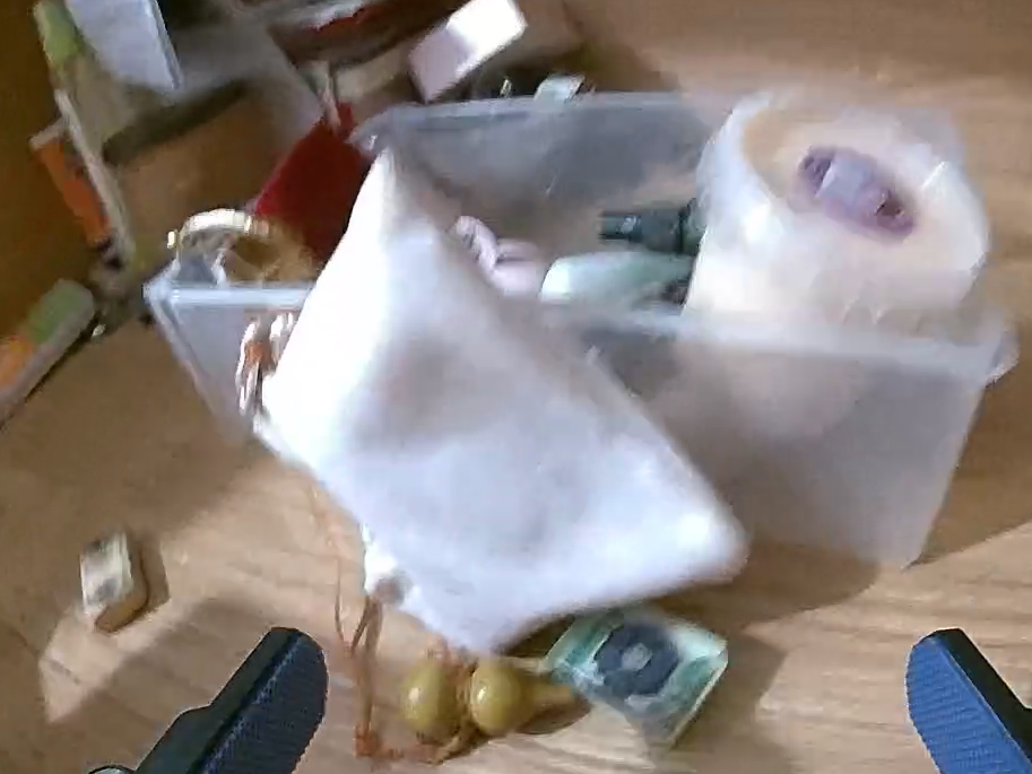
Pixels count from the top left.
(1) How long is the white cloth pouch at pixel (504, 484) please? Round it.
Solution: 9 cm end to end.
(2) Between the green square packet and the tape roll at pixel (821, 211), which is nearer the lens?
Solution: The tape roll.
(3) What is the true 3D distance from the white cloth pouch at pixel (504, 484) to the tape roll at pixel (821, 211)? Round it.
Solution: ~9 cm
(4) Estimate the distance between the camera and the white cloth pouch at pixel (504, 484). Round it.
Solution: Looks like 14 cm.
